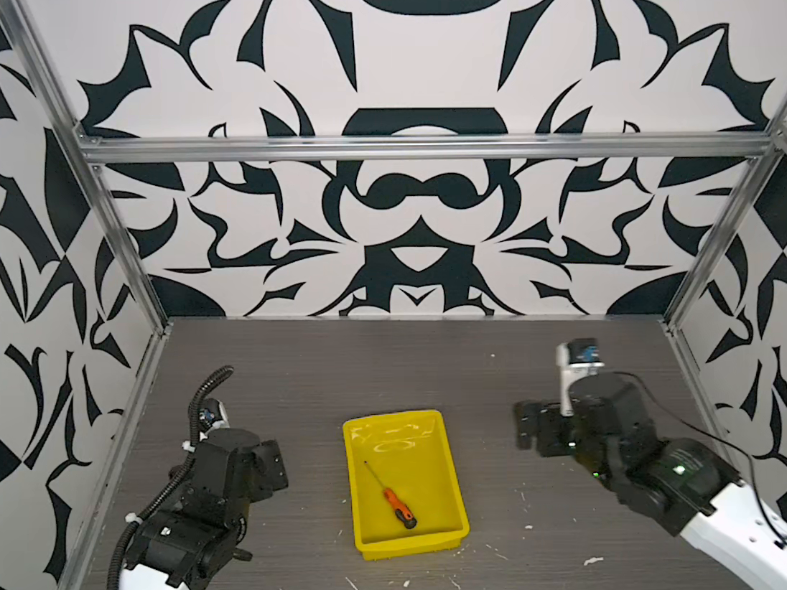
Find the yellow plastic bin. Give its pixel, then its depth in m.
(408, 497), 0.946 m
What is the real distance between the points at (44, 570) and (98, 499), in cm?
15.9
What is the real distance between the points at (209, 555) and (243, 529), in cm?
7.9
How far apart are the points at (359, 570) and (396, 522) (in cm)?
9.8
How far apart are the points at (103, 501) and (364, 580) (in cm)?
52.5
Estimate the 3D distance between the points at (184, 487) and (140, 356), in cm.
77.0
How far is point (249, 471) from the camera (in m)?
0.59
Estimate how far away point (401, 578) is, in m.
0.87
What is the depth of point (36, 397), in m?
0.87
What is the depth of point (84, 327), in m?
1.01
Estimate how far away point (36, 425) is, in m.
0.87
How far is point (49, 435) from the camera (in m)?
0.91
